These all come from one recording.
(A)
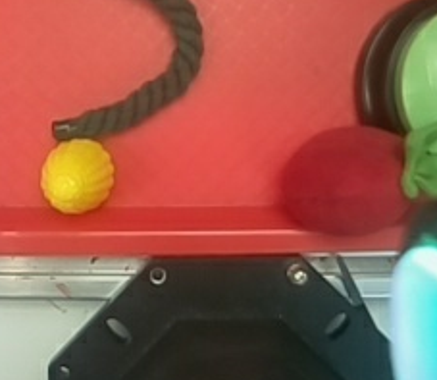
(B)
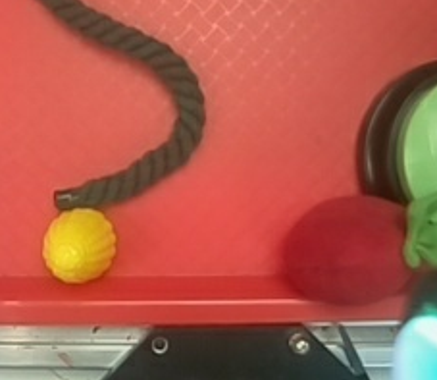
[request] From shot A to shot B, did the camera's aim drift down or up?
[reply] Up.
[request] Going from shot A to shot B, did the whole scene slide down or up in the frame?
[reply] Down.
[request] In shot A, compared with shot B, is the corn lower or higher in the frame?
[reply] Higher.
